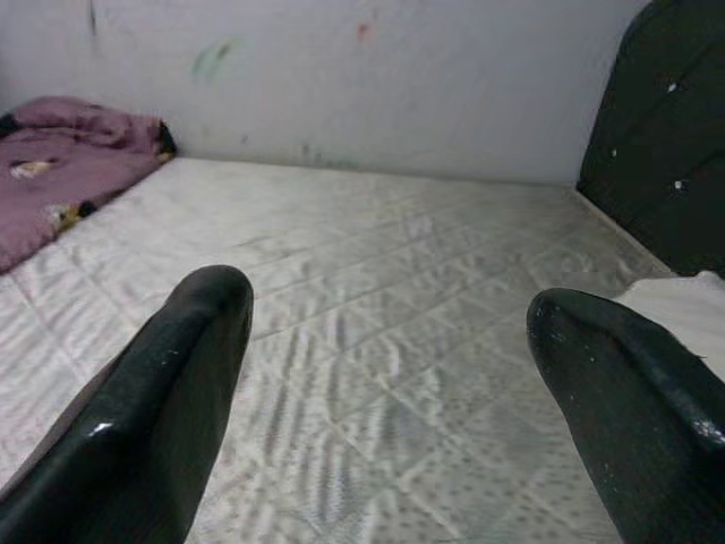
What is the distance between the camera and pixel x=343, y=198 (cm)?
I'd estimate 120.2 cm.
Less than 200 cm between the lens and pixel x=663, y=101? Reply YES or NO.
YES
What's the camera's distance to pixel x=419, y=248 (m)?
That's 0.991 m.
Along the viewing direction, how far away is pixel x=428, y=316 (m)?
Depth: 0.779 m.
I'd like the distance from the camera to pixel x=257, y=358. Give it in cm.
Depth: 65.3 cm.
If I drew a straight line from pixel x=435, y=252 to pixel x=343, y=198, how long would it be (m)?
~0.332 m
